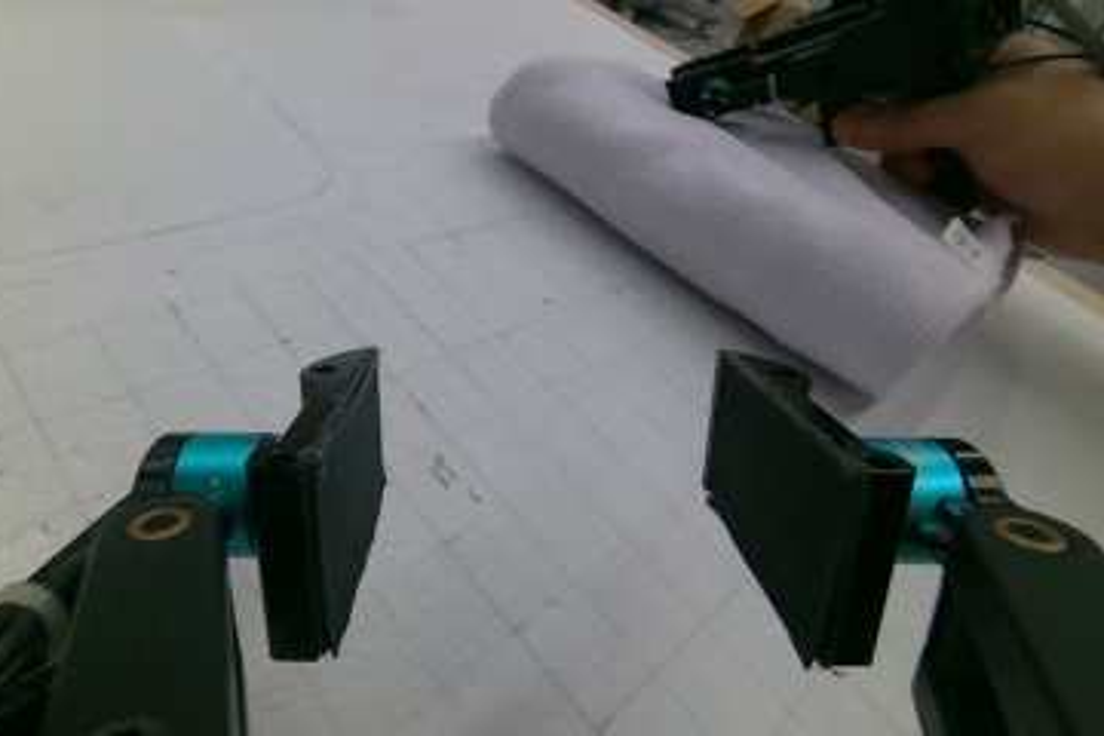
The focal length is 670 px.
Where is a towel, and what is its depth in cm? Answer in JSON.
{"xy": [814, 243], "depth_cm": 21.7}
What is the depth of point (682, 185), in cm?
23.6
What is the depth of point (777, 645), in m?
0.154
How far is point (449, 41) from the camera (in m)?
0.375
